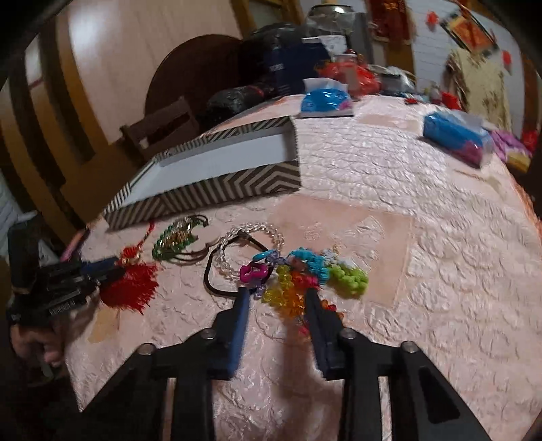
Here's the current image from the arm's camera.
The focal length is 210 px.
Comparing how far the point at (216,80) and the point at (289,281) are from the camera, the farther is the point at (216,80).
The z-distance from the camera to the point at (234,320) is 3.6 inches.
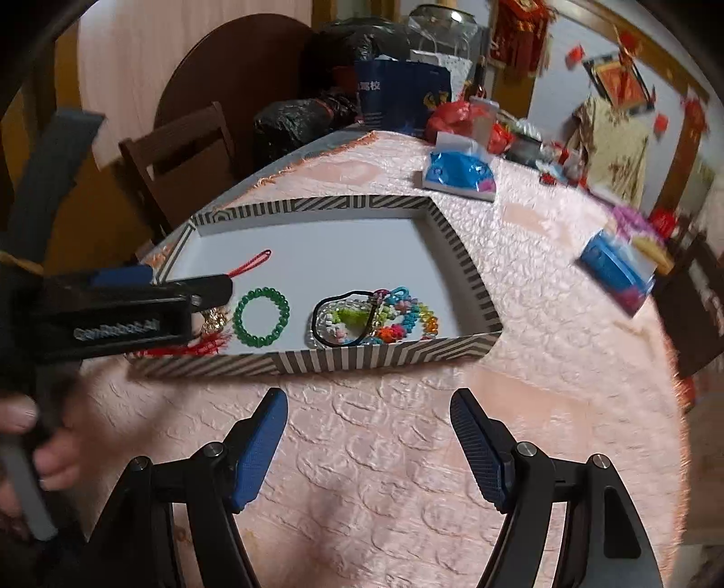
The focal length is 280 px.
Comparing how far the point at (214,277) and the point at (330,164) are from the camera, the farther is the point at (330,164).
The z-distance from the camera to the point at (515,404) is 8.1 inches.
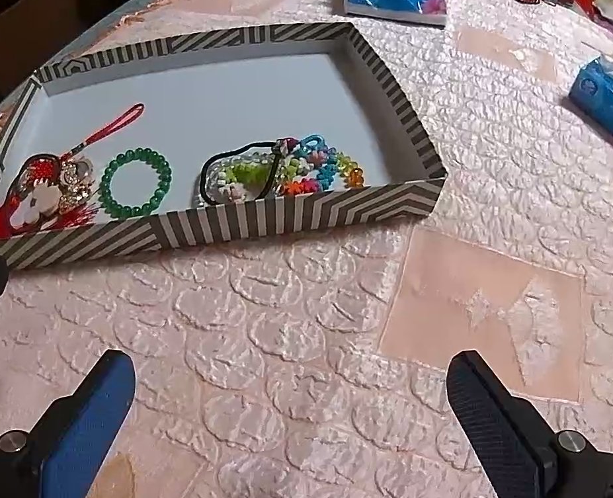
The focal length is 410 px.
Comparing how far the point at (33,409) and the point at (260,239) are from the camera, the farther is the point at (260,239).
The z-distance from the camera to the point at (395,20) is 18.2 inches.
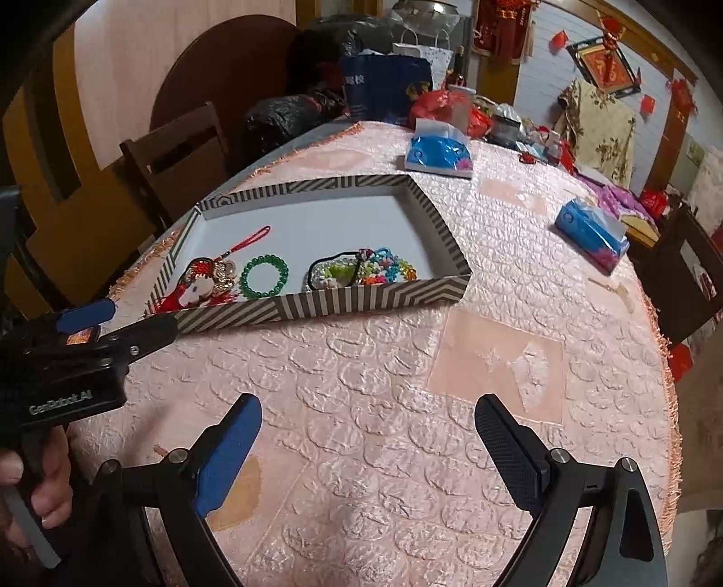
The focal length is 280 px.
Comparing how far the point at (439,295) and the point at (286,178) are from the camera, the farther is the point at (286,178).
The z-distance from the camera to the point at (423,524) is 6.0 inches.
